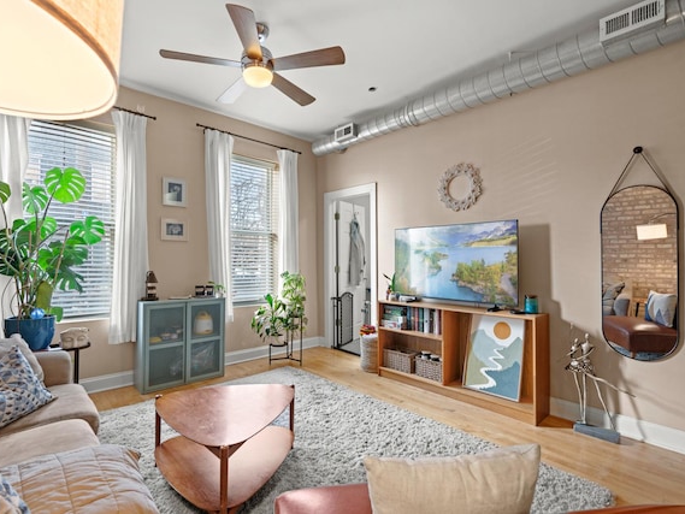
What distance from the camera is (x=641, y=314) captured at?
2.73 meters

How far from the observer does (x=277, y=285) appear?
501 centimetres

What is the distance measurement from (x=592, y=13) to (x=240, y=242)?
3.99 m

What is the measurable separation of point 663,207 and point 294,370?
3.61 m

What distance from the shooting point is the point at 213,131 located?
423 centimetres

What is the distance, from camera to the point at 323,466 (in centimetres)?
223

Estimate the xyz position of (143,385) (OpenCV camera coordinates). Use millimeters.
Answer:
(-1921, 1243, 3463)

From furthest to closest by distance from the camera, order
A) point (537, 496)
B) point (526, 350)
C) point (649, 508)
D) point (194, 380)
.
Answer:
point (194, 380) → point (526, 350) → point (537, 496) → point (649, 508)

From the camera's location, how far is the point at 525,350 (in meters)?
3.18

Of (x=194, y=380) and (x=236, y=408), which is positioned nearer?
(x=236, y=408)

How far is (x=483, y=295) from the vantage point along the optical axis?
340 centimetres

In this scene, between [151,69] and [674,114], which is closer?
[674,114]

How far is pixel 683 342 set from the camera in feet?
8.49

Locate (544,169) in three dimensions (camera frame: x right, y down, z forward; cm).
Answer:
(175, -76, 324)

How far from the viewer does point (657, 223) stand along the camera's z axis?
2.67m

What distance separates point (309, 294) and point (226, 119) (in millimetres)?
2601

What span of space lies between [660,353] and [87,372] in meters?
4.77

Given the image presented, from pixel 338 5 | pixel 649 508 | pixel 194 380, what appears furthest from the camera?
pixel 194 380

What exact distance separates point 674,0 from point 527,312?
2.30m

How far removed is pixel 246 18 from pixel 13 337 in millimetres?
2449

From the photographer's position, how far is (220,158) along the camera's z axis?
169 inches

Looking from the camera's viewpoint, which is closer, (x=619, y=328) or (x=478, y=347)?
(x=619, y=328)

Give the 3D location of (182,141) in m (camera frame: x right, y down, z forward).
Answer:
(-1.81, -1.31, 4.07)
